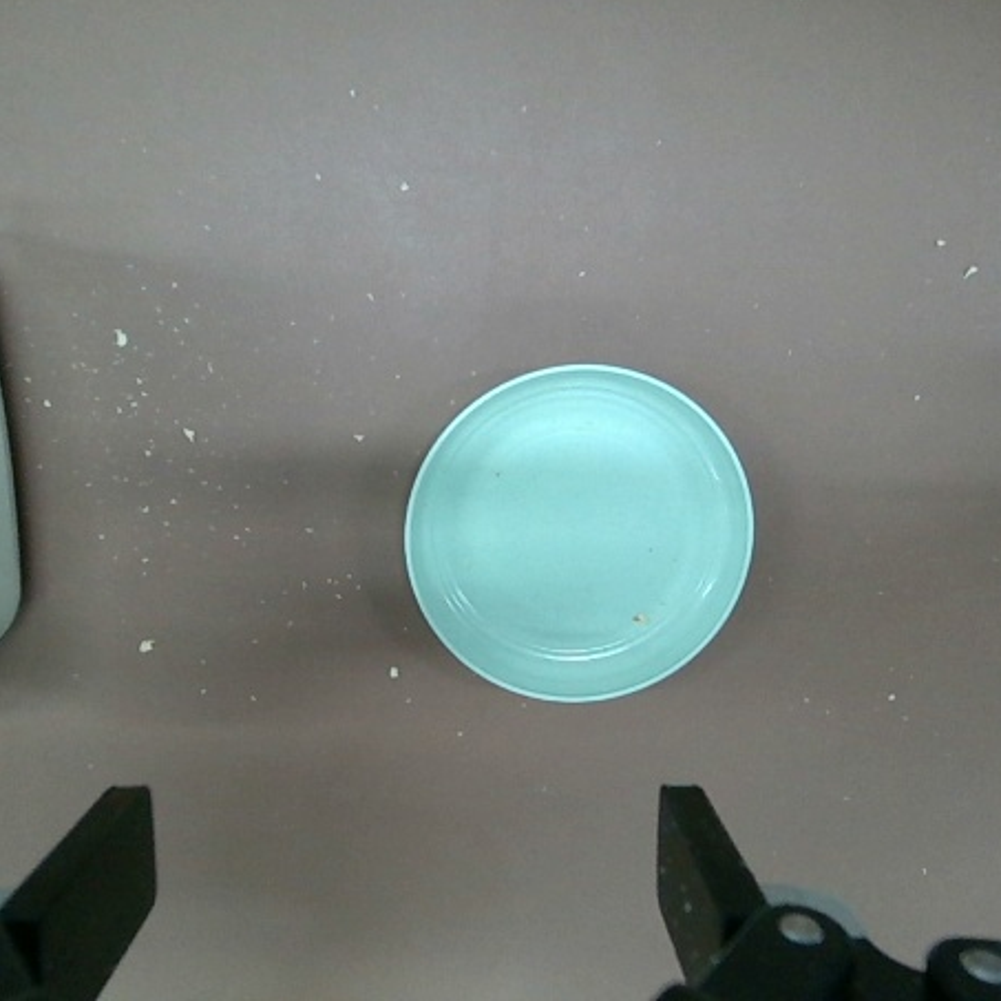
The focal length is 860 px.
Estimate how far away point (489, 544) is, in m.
0.505
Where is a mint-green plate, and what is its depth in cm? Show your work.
Pixel: (580, 515)
Opposite edges: (423, 611), (735, 455)
Size in the image = √((735 − 423)² + (611 − 455)²) = 349 px
Actual size ≈ 19.8 cm
Distance = focal length × actual size / size in the image = 860 × 19.8 / 349 = 48.8 cm
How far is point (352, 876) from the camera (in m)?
0.554
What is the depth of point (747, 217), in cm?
47.5
